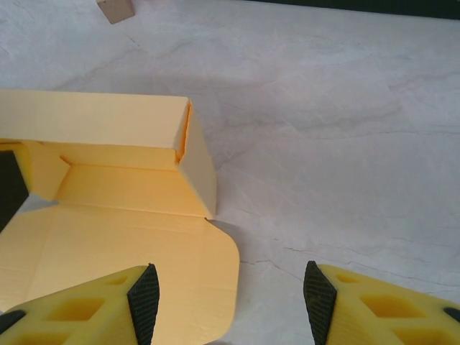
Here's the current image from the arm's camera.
Would a 2.2 in advance of the TCP along its approach vector fall short of the paper box at pixel (144,245)? Write 1 for yes and 0 for no. -> 1
Give the lateral move that would center the gripper on the paper box at pixel (144,245). Give it in inches. -> 2.8 left
